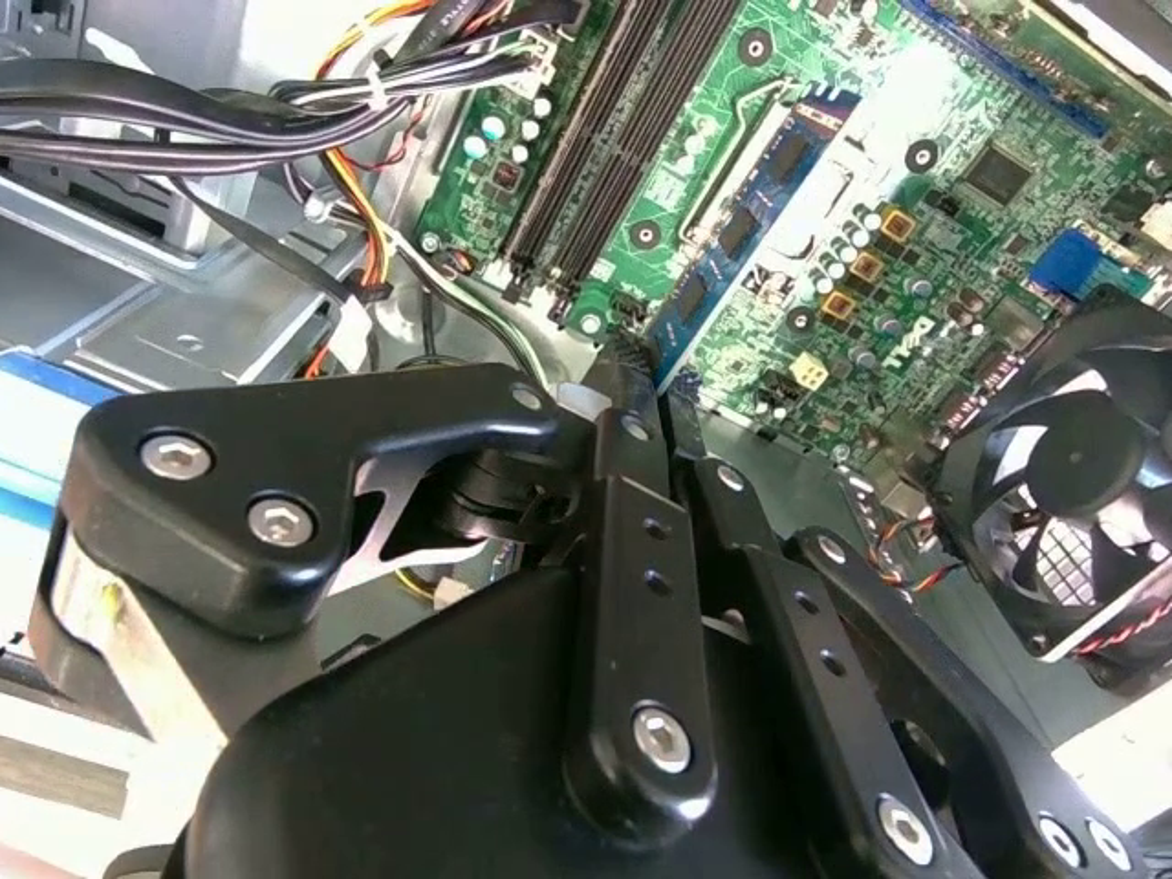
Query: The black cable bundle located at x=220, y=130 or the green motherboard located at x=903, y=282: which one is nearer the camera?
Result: the black cable bundle
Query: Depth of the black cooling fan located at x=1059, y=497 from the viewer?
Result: 221 millimetres
